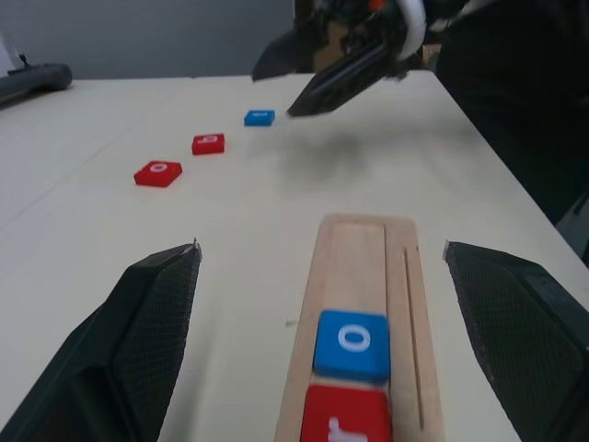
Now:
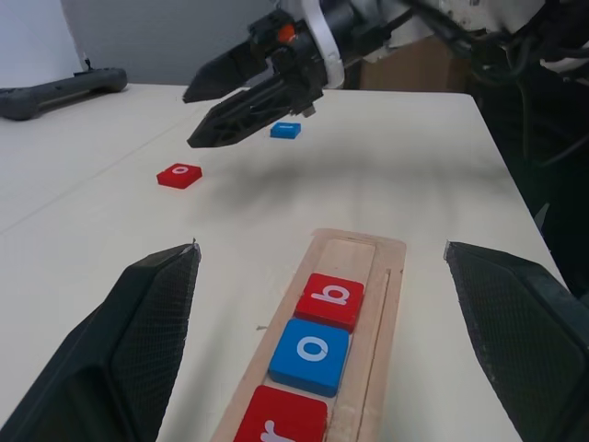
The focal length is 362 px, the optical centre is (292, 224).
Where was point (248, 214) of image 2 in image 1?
[239, 207]
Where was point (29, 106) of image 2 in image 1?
out of view
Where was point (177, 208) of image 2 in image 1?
[160, 209]
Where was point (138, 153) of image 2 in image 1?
[103, 154]
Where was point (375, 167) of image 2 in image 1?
[356, 148]
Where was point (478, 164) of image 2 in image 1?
[453, 137]
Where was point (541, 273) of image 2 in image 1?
on the gripper
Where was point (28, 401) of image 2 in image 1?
on the gripper
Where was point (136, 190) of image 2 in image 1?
[111, 193]
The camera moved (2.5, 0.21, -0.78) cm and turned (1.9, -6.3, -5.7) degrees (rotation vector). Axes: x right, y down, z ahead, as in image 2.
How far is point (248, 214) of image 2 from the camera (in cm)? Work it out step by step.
Match in image 1: (239, 207)
Lens distortion: small
With the camera's turn undone = (239, 207) rotated by (-1.9, 6.3, 5.7) degrees = (280, 216)
Disparity in x = 280 − 248 = 32 px
Pixels from centre = 280 − 292 = -12 px
Depth = (focal length × move right − pixels from centre × move ahead) ÷ disparity = (362 × 2.5 − (-12) × (-0.78)) ÷ 32 = (905 − 9.36) ÷ 32 = 895.64 ÷ 32 = 28.0 cm
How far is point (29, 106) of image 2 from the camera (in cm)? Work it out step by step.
Match in image 1: out of view, so can't triangulate
Depth by eye ≈ 51.5 cm
